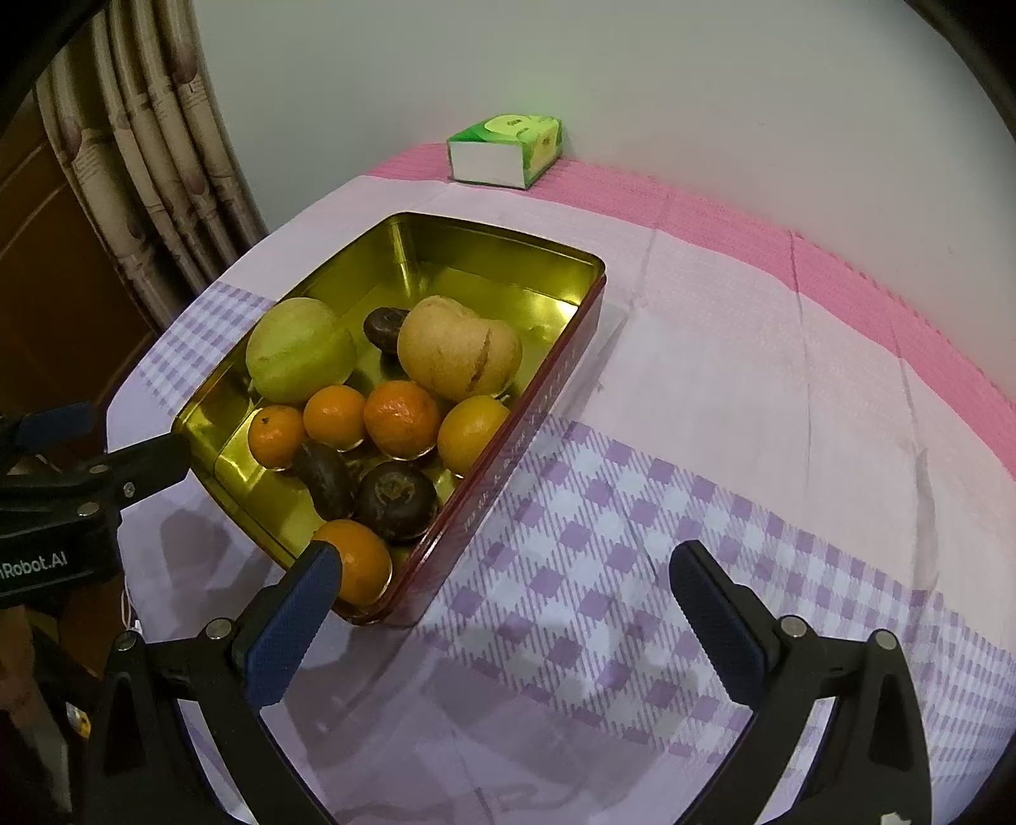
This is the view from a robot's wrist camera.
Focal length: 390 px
Query: How wide must the gripper open to fit around the orange at <400, 414>? (in cm)
Result: 3.7
Query: Edge to edge, how wide is the pale yellow fruit at <456, 353>? (in cm)
Result: 6.1
Query: From where the camera stands, is the pale yellow fruit at <456, 353> or the cloth at <753, 399> closer?
Result: pale yellow fruit
Query: What's the range from the camera to the large green fruit at <301, 350>? (in cm)
Result: 18.5
Query: Work out how far the orange at <400, 414> is from the camera's viewpoint. (in cm)
Result: 18.6
